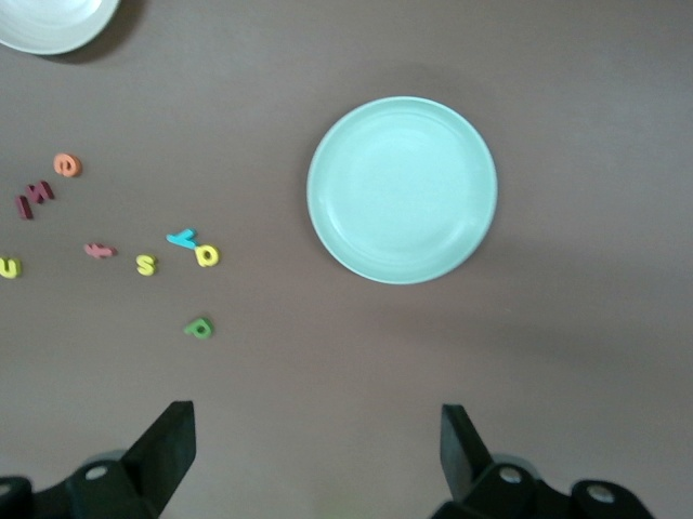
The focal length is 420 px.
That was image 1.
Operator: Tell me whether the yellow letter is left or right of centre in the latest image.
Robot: Left
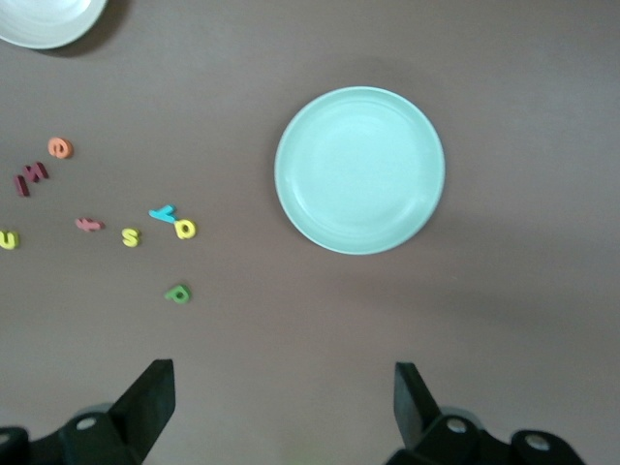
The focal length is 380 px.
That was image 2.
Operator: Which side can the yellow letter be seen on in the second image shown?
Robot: Left
